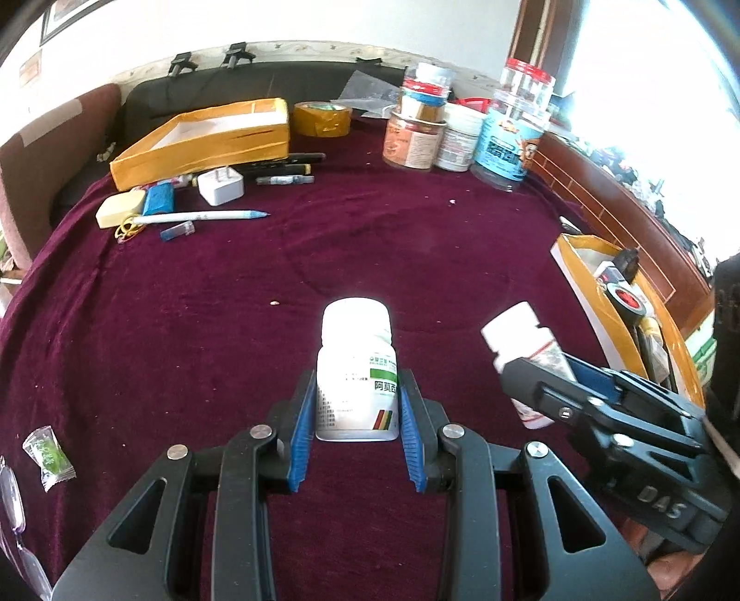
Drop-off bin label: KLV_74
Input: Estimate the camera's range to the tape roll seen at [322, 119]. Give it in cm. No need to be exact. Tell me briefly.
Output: About 41 cm from the camera.
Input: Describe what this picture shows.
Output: A dark gripper reaches over a table covered in purple-red cloth, with bottles, jars, pens and open boxes around it, and a second gripper at the right.
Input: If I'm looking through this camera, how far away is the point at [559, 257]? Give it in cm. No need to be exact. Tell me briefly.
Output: 28 cm, roughly.
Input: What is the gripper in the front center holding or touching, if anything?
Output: It is holding a white plastic bottle between its two jaws.
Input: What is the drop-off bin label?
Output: KLV_74
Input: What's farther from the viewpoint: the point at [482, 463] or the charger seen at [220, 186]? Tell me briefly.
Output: The charger seen at [220, 186] is further.
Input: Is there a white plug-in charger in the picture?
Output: Yes, there is.
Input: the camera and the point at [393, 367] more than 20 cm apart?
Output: no
